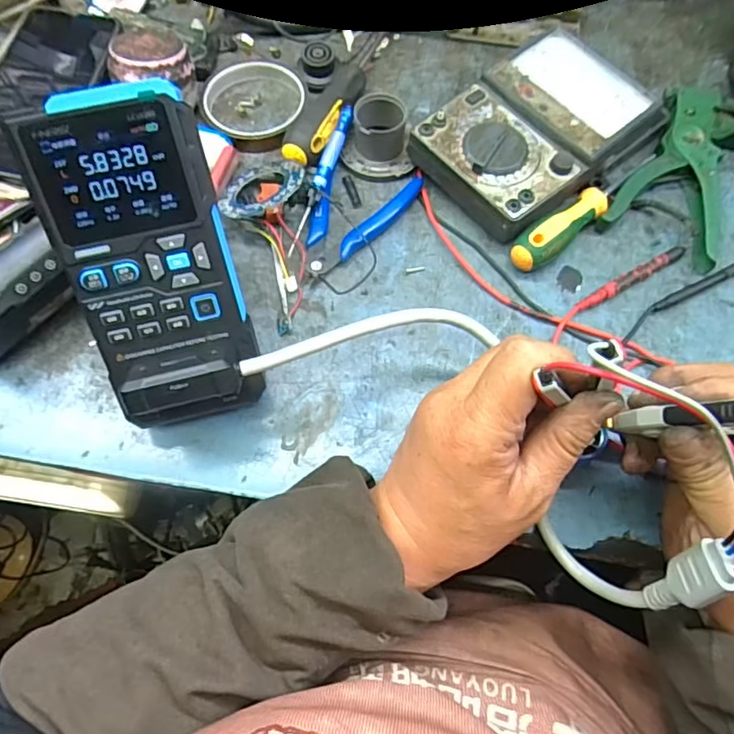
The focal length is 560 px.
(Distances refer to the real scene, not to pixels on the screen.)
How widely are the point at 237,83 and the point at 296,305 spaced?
0.226 meters

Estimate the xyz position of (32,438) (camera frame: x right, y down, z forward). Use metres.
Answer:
(-0.215, 0.046, 0.361)

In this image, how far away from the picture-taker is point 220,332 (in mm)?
326

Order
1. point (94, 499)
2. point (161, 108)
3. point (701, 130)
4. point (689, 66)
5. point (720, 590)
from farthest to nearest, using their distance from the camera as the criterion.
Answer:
point (689, 66), point (701, 130), point (94, 499), point (161, 108), point (720, 590)

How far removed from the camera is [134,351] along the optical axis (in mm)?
319

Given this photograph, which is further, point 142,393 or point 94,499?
point 94,499

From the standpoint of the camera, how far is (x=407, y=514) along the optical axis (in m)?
0.279

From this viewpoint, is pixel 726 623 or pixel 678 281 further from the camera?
pixel 678 281

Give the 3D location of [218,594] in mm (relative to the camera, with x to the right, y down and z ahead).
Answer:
(-74, 113, 279)

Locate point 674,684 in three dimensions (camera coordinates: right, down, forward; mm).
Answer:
(167, 172, 304)

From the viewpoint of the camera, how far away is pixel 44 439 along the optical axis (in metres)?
0.361

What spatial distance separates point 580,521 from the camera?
0.343 m

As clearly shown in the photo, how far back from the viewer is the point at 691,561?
0.260 metres

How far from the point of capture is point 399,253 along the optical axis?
1.375 ft

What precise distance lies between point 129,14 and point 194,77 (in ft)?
0.355

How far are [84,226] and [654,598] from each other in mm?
346

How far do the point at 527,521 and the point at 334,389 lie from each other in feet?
0.523

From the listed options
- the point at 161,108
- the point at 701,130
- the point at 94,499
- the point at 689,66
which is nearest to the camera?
the point at 161,108

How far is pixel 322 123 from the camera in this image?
430mm

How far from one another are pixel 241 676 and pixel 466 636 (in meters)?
0.147

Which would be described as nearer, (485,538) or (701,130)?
(485,538)

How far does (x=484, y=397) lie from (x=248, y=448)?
176 mm

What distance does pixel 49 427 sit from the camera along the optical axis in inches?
14.32
